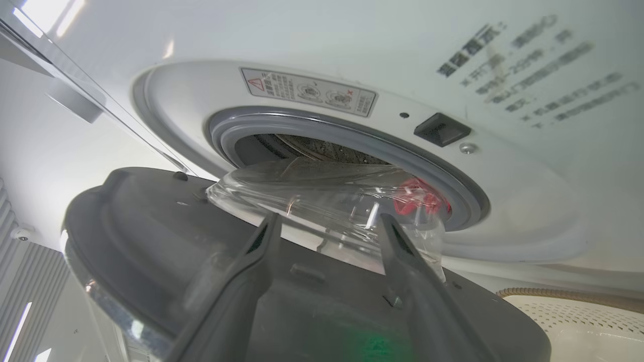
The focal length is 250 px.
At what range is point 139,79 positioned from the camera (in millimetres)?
178

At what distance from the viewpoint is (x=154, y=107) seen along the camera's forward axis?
23.8 cm

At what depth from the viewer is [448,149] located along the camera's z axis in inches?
5.16
